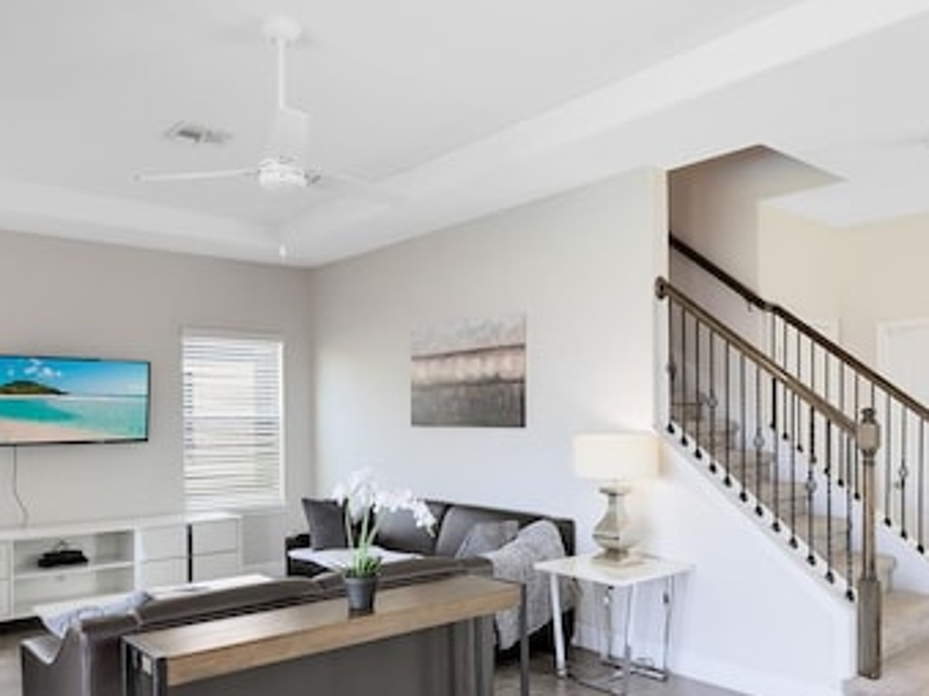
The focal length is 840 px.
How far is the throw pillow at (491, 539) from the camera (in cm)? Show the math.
Edge pixels: (456, 554), (517, 522)
True size ≈ 43.9 cm
Size in pixels = √((517 − 456)² + (554 − 522)²) = 69 px
Depth = focal length × true size / size in pixels = 840 × 43.9 / 69 = 534.4 cm
